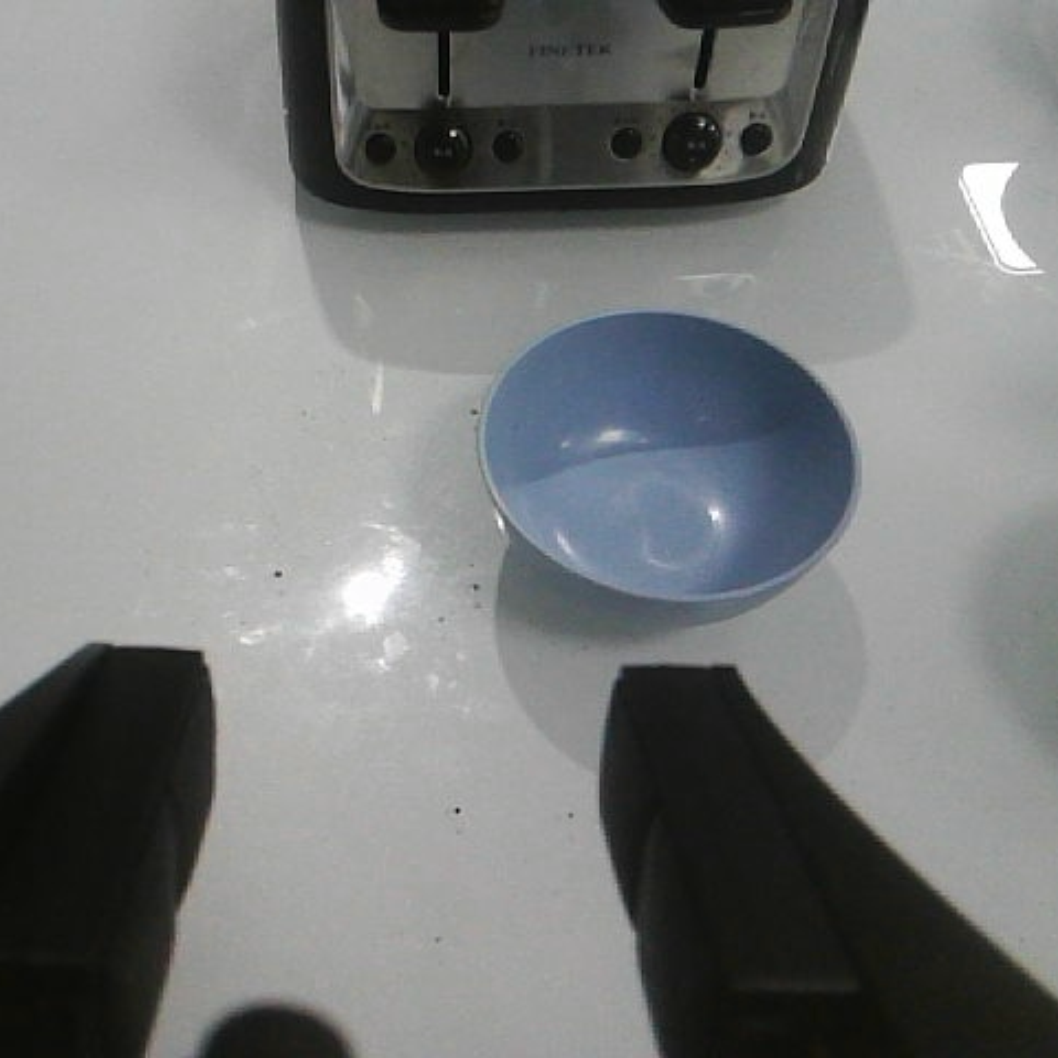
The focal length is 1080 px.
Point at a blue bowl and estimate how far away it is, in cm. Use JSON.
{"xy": [664, 452], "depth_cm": 45.0}
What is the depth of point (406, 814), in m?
0.37
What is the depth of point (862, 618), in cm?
40.8
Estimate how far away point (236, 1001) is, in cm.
33.5
